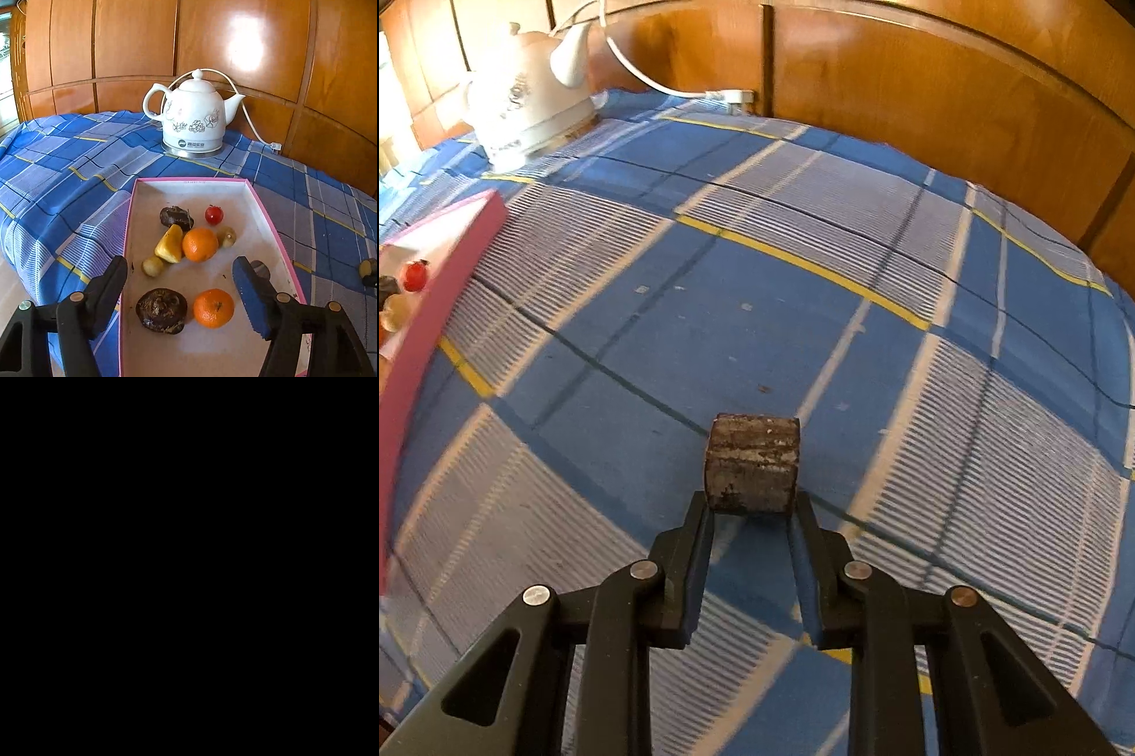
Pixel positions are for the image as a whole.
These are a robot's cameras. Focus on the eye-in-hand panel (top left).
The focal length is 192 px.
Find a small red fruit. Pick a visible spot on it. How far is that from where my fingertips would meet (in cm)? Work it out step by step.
Where the fingertips would meet: pixel (179, 257), depth ≈ 13.1 cm
Small red fruit: pixel (213, 214), depth ≈ 25.6 cm
Ahead = object depth − fingertip depth = 25.6 − 13.1 = 12.5 cm
Right of the fingertips ≈ 4.7 cm
Down from the fingertips ≈ -2.6 cm
Total distance = √(ahead² + right² + down²) = √(12.5² + 4.7² + (-2.6)²) = 13.6 cm
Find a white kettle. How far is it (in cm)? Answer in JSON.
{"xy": [192, 122], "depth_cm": 36.1}
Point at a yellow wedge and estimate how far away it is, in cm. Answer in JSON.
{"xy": [170, 247], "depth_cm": 19.8}
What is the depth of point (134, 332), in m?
0.156
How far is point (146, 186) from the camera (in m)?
0.299
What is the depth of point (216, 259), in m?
0.225
